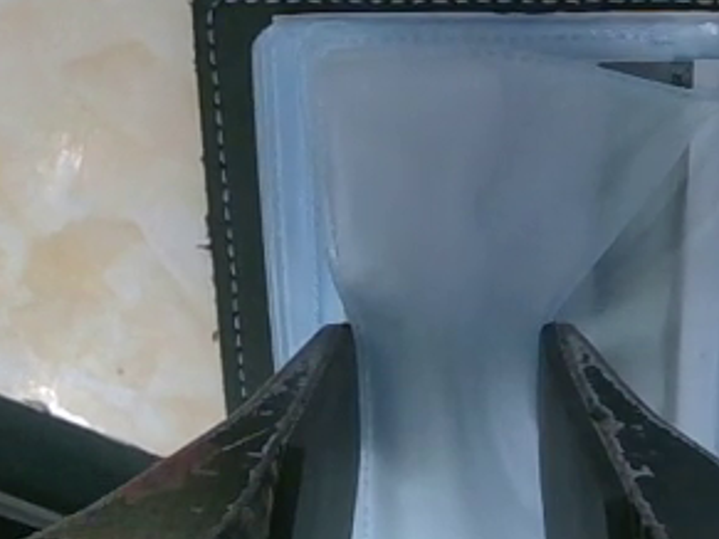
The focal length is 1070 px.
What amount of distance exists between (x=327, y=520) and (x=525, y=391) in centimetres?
5.4

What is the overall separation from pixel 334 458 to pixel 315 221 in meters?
0.05

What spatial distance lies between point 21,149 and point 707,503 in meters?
0.13

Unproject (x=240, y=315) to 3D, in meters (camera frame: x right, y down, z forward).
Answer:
(-0.018, 0.007, 0.171)

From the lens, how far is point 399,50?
5.74 inches

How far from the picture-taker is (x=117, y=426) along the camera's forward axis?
19.1cm

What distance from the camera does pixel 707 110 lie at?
0.14 meters

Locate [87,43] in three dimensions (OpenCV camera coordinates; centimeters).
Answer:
(-4.1, -3.4, 16.5)

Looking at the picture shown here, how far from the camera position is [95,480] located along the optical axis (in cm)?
19.9

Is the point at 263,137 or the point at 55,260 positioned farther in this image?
the point at 55,260

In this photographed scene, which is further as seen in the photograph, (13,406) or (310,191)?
(13,406)

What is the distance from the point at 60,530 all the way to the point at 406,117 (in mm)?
79

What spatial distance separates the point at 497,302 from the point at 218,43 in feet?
0.18

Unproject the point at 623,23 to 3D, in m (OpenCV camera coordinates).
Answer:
(0.036, -0.033, 0.139)

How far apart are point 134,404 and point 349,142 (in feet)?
0.22

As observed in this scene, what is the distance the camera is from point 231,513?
8.5 cm

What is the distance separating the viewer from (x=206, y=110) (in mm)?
161

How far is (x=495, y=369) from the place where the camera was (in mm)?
156

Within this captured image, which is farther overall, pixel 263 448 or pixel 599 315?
pixel 599 315

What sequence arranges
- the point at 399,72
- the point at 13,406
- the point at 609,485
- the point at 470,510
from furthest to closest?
1. the point at 13,406
2. the point at 470,510
3. the point at 399,72
4. the point at 609,485

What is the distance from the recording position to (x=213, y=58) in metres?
0.16

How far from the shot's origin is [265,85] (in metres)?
0.16

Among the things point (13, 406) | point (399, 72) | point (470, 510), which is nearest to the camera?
point (399, 72)
